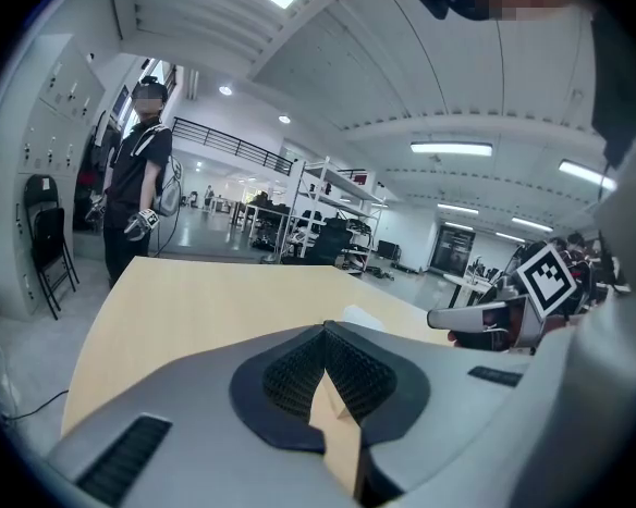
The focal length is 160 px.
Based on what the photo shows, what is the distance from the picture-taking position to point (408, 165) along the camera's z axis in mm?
3134

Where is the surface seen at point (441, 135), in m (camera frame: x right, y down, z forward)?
(1.874, -1.780, 1.772)

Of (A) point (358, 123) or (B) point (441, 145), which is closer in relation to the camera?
(B) point (441, 145)

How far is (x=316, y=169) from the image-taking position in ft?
7.851

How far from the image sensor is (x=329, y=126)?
2.473 m

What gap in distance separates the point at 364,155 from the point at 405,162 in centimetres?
94.2

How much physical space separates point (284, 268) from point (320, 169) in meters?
2.083

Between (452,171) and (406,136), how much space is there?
4.713 feet

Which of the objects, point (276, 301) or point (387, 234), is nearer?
point (276, 301)

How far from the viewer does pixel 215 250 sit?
211.7 centimetres

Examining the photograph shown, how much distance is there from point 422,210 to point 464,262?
2572 millimetres

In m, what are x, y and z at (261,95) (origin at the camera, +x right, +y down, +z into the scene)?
(-0.798, -2.198, 1.653)

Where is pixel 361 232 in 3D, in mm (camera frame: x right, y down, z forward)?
(874, -440, 3252)

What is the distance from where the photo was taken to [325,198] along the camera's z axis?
245.1 cm

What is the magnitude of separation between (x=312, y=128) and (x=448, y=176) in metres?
3.143

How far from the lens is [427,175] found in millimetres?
3252

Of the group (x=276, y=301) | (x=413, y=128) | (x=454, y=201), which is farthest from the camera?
(x=454, y=201)

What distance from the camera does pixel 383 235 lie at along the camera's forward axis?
18.249 feet

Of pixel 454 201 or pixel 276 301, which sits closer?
pixel 276 301

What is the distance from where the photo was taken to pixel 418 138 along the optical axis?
6.897ft

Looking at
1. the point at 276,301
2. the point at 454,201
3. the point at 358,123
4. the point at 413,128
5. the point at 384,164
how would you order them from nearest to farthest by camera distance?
the point at 276,301
the point at 413,128
the point at 358,123
the point at 384,164
the point at 454,201

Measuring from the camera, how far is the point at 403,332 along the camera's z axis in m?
0.458

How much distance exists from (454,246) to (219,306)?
682.9 cm
